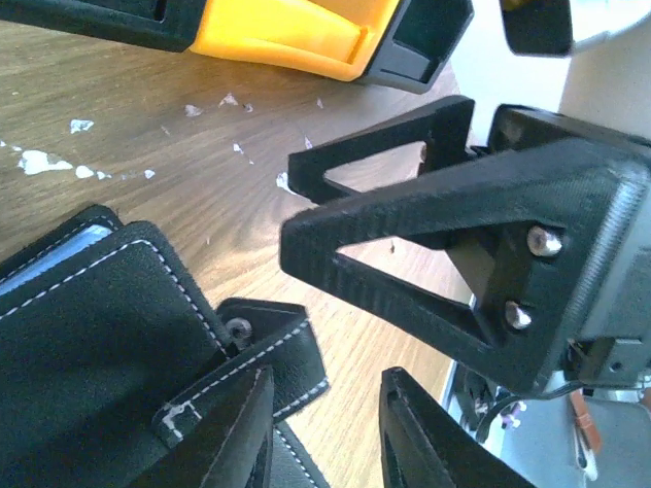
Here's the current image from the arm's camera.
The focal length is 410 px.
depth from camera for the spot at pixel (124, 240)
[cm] 9.7 cm
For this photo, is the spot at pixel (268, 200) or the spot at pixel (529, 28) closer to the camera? the spot at pixel (529, 28)
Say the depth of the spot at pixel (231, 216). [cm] 17.9 cm
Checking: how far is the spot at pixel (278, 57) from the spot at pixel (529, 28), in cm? 9.9 cm
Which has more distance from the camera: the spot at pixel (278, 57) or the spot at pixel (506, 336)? the spot at pixel (278, 57)
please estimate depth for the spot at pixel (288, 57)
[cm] 18.0 cm
